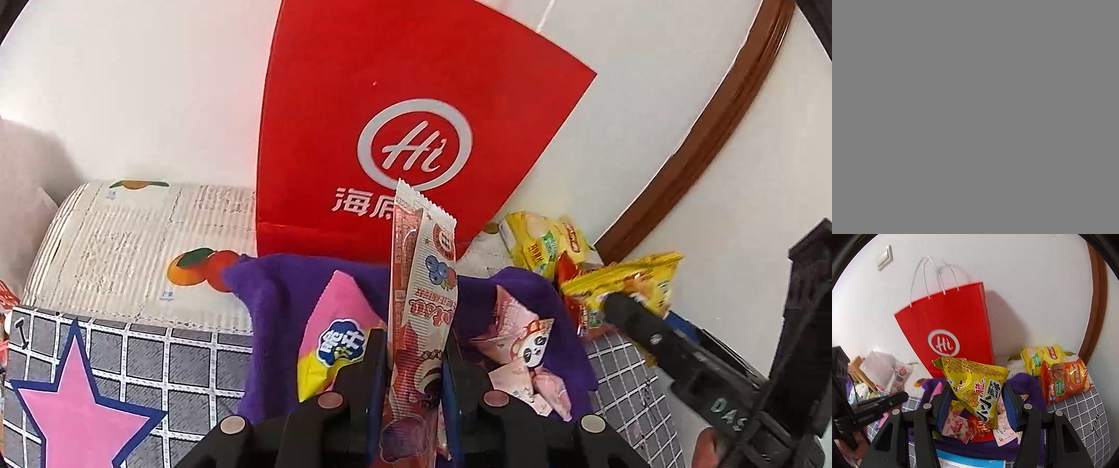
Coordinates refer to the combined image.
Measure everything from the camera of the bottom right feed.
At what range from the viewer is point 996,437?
202mm

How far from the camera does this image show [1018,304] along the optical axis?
0.301 meters

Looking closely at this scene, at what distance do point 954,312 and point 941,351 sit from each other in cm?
12.0

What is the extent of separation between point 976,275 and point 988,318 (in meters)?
0.145

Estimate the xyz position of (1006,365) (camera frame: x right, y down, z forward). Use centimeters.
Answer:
(10.4, 3.4, 38.4)

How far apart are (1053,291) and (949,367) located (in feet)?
1.256

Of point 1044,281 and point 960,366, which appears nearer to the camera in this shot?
point 960,366

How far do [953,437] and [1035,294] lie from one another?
1.508 ft

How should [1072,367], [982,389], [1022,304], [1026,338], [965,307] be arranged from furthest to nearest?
1. [1026,338]
2. [1022,304]
3. [1072,367]
4. [965,307]
5. [982,389]

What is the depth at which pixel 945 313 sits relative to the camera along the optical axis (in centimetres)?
20.9

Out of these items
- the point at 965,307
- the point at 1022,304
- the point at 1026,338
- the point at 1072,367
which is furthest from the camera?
the point at 1026,338

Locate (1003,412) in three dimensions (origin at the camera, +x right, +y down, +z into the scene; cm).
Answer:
(6.1, 13.5, 23.6)

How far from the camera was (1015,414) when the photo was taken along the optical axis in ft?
0.230

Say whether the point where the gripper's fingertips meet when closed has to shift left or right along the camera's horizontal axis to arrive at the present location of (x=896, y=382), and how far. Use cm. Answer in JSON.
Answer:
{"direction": "left", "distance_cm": 14.0}

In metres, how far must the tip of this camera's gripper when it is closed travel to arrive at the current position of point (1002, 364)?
0.278

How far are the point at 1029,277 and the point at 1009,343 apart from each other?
0.810 ft

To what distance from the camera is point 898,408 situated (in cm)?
13.5

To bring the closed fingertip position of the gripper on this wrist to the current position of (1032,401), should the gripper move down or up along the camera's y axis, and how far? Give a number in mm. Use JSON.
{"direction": "down", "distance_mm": 76}

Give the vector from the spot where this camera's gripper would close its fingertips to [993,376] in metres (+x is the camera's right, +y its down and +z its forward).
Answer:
(0.014, -0.017, -0.026)

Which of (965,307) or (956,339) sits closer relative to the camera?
(965,307)

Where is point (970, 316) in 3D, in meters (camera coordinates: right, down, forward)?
(-0.015, -0.081, 0.212)

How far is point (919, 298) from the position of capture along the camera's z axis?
0.289 metres

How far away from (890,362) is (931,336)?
1.532 feet

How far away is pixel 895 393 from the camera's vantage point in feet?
0.458

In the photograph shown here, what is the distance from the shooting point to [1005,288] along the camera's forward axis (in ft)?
0.889

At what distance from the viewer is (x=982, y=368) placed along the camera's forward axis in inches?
4.05

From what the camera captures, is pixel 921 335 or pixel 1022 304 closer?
pixel 921 335
